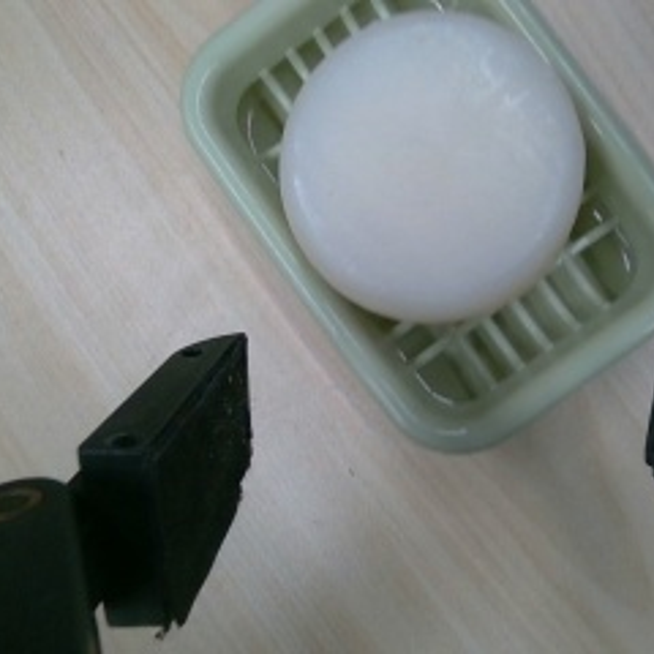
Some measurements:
Input: On the screen, which way vertically is the white ball from the pale green tray near (467, 377)? Up or down?
Output: up
Input: Is the width of the white ball over 200 mm?
Output: no
Input: Right or left: which way would the pale green tray near (467, 377) need to move to be horizontally centred in the frame?
Output: left
